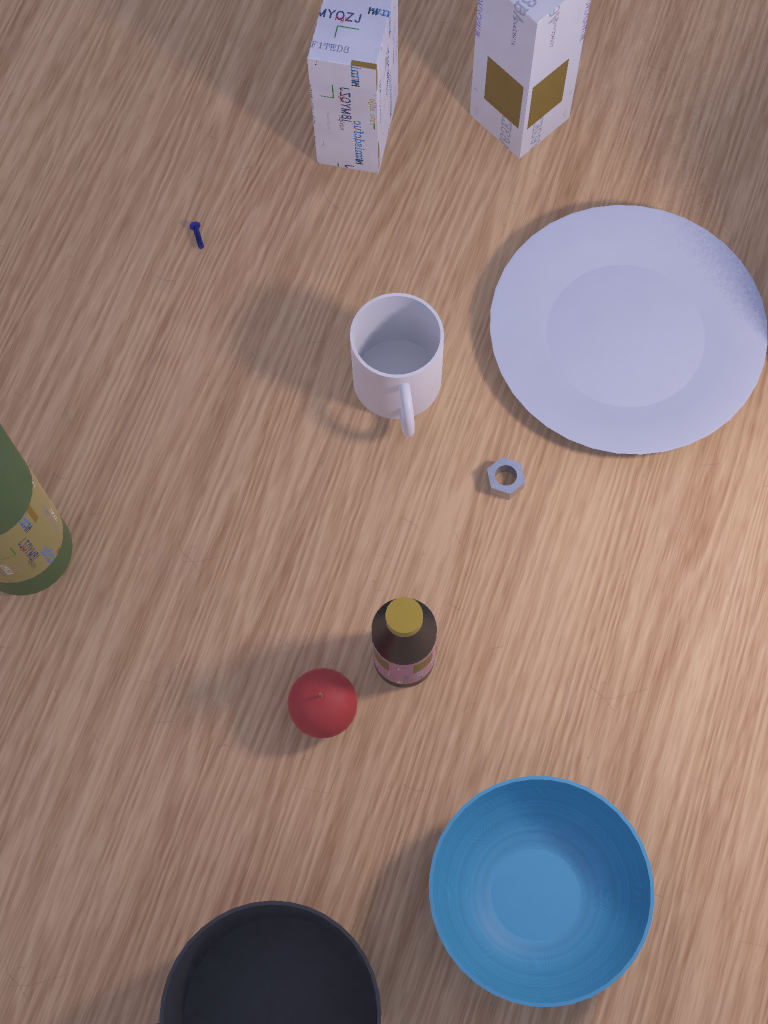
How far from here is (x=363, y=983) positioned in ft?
4.014

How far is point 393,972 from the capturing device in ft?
4.036

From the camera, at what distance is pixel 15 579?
1.298 m

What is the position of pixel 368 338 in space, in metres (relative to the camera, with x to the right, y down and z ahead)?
(-0.015, -0.164, 1.394)

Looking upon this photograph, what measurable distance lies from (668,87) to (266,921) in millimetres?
915

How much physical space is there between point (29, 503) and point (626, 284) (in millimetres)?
613

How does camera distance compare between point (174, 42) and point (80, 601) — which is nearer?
point (80, 601)

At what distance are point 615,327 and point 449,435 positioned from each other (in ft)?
0.641

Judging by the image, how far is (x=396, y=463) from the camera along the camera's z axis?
1.383m

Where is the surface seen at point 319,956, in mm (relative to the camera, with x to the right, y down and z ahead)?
(-54, 370, 1231)

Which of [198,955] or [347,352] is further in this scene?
[347,352]

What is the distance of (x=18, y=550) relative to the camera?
4.077ft

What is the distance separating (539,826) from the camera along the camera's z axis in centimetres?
125.8

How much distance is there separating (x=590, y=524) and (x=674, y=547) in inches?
3.11

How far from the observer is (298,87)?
1.523 meters

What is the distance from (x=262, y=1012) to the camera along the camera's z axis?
1.217m
